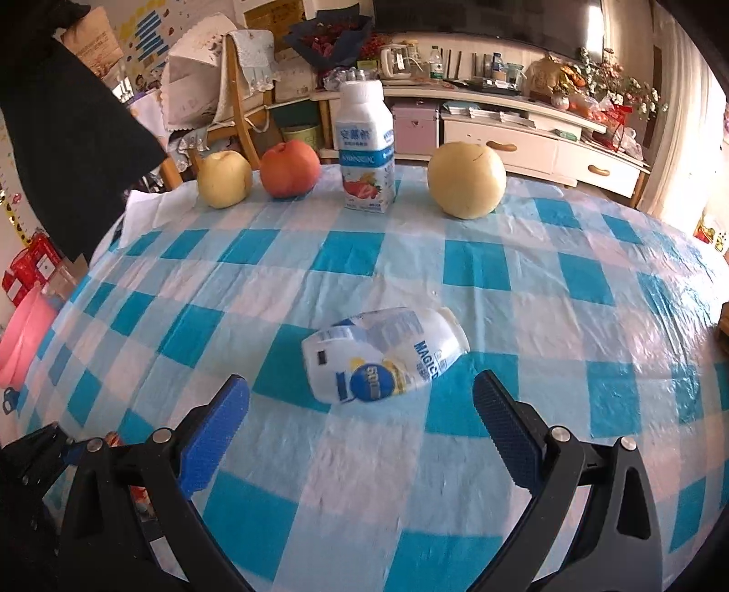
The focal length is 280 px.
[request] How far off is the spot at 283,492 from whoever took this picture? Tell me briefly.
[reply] 0.122 m.
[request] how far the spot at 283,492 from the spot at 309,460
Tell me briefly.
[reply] 0.025 m
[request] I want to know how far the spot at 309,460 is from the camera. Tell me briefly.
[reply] Roughly 0.135 m from the viewpoint.
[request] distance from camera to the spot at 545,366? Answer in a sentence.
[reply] Its depth is about 0.150 m.
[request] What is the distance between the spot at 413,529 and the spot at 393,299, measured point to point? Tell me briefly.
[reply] Approximately 0.153 m.
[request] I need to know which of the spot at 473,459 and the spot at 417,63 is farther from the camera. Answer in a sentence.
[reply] That would be the spot at 417,63.
